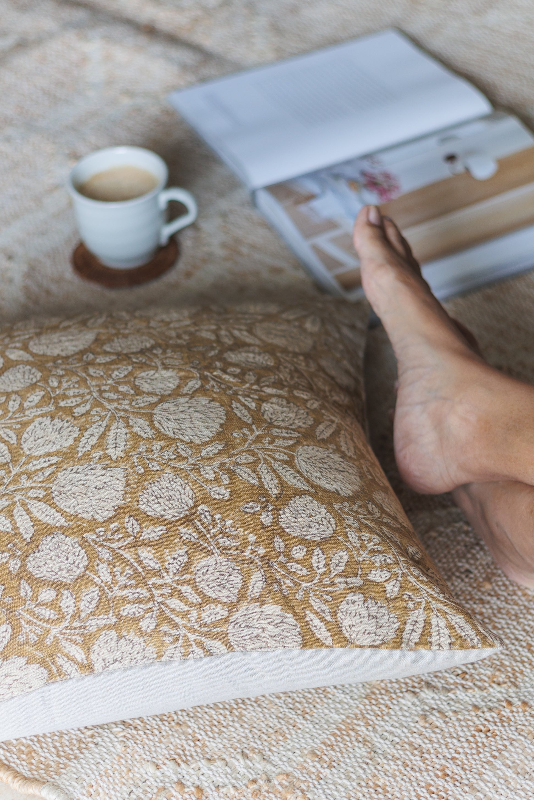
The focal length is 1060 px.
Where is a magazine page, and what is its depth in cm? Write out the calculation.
Position in the image: (326, 106)
Endpoints: (196, 128), (470, 85)
Size in the image = √((470 - 196)² + (128 - 85)²) = 277 px
Real size ≈ 26.9 cm
Depth = focal length · real size / size in the image = 1060 · 26.9 / 277 = 102.9 cm
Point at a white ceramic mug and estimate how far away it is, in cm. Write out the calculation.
Position in the image: (127, 218)
Endpoints: (103, 150), (148, 261)
Size in the image = √((148 - 103)² + (261 - 150)²) = 120 px
Real size ≈ 10.0 cm
Depth = focal length · real size / size in the image = 1060 · 10.0 / 120 = 88.3 cm
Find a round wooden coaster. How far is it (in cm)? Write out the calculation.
Position in the image: (123, 276)
Endpoints: (74, 270), (173, 264)
Size in the image = √((173 - 74)² + (270 - 264)²) = 99 px
Real size ≈ 8.8 cm
Depth = focal length · real size / size in the image = 1060 · 8.8 / 99 = 94.2 cm
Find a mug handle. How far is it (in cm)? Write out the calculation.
Position in the image: (179, 220)
Endpoints: (163, 245), (182, 189)
Size in the image = √((182 - 163)² + (245 - 189)²) = 59 px
Real size ≈ 5.1 cm
Depth = focal length · real size / size in the image = 1060 · 5.1 / 59 = 91.6 cm
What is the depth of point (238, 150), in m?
0.980
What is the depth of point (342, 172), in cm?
99.0
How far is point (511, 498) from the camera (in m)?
0.706
